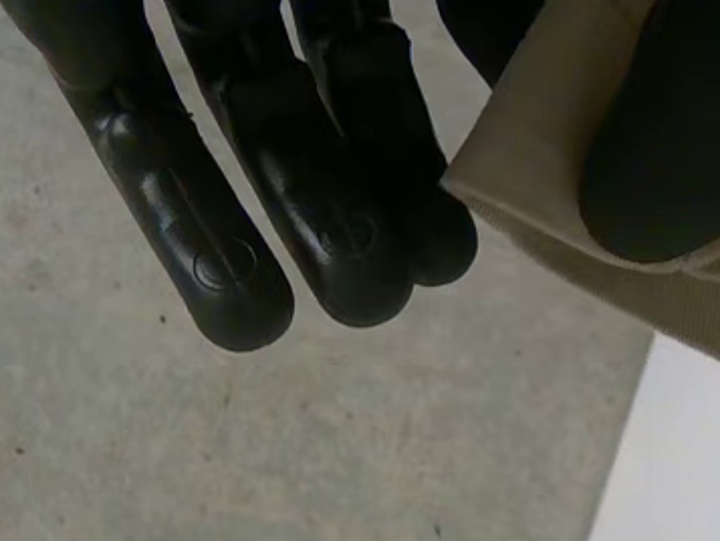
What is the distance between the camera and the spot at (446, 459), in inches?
The camera is 20.6 in from the spot at (446, 459).

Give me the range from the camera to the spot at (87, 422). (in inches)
I'd say 20.7 in.

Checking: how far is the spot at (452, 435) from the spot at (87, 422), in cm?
About 23.8 cm, straight-line.

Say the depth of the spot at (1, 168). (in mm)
The spot at (1, 168) sits about 548 mm away.

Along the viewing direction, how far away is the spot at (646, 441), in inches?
Roughly 19.1 in.

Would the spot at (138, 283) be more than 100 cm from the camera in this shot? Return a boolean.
False

